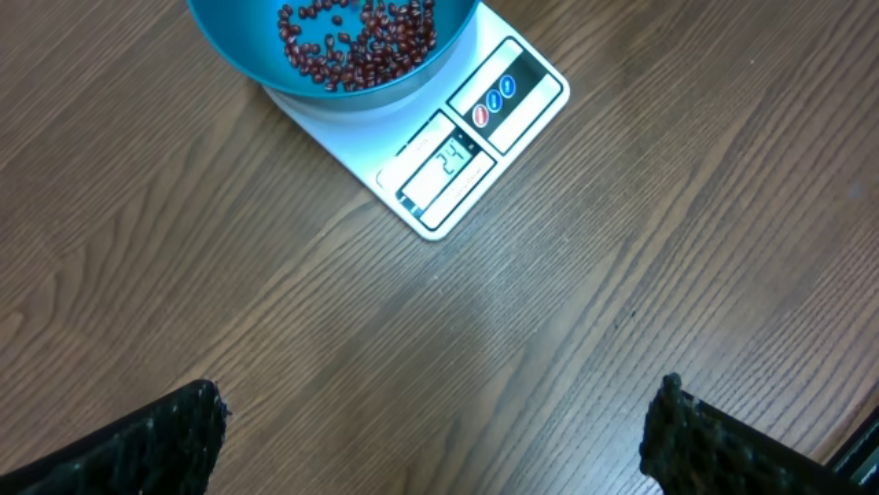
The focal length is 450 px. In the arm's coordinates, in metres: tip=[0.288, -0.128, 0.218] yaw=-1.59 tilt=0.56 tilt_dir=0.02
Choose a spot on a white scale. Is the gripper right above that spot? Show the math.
White scale: pixel (460, 157)
Where the gripper would land: (447, 329)
Gap right in the image ≈ 0.009 m
Gap up in the image ≈ 0.120 m
Image right, in the arm's axes = (cos(yaw), sin(yaw)) = (cos(-1.59), sin(-1.59)) = (-0.019, -1.000)
Image up, in the arm's axes = (-sin(yaw), cos(yaw)) = (1.000, -0.019)
Move = gap right × image right + gap up × image up = 0.009 × (-0.019, -1.000) + 0.120 × (1.000, -0.019) = (0.120, -0.011) m
Target = tip + move = (0.288, -0.128) + (0.120, -0.011) = (0.408, -0.139) m
Distance to move = √(0.120² + (-0.011)²) = 0.121 m
Lined up (within 0.02 m)? 0.121 ≥ 0.02, so no
